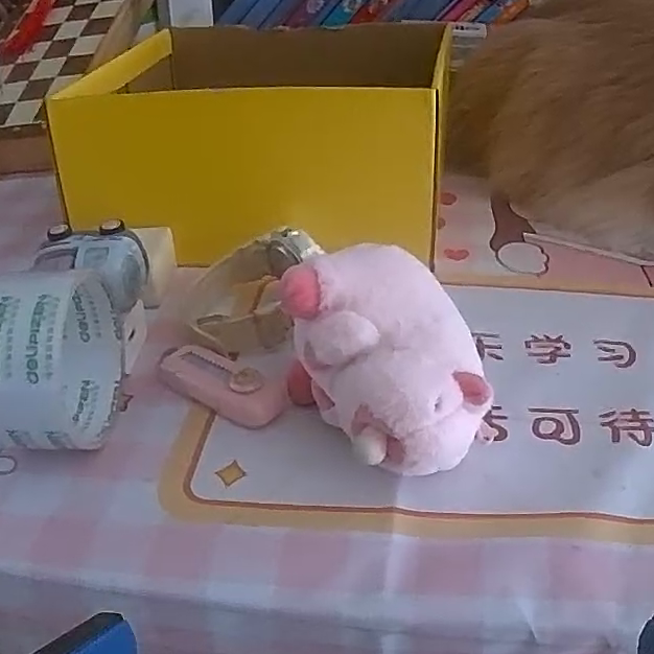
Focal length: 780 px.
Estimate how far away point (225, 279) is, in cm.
43.8
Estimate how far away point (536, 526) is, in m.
0.315
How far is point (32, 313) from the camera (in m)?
0.298
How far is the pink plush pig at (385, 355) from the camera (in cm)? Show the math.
Physical size: about 10.0 cm
Edge pixels: (371, 243), (401, 474)
Size in pixels = sqrt((401 - 371)^2 + (474 - 243)^2) = 233 px
Distance from the camera = focal length * physical size / size in pixels = 780 * 10.0 / 233 = 33.5 cm
